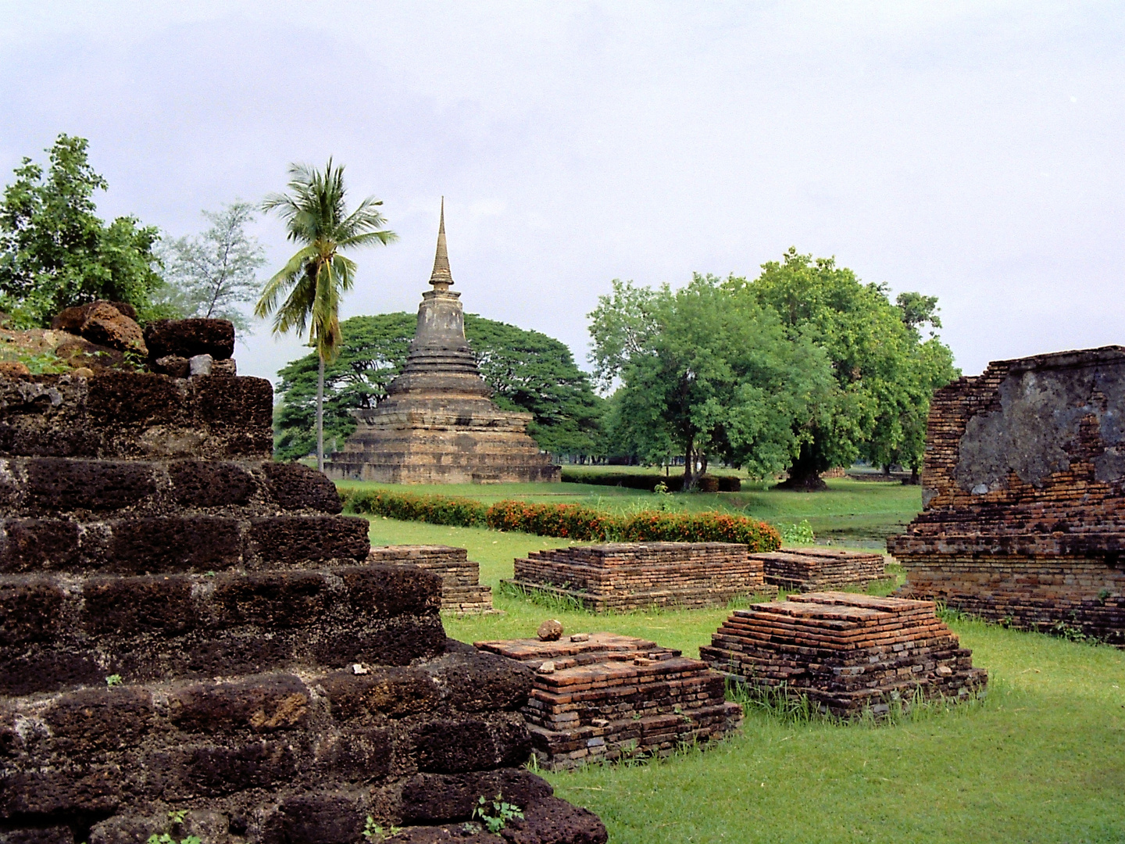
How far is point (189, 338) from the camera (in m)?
3.748
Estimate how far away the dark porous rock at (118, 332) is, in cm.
405.5
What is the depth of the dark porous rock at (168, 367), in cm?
371.9
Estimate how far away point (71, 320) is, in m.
4.207
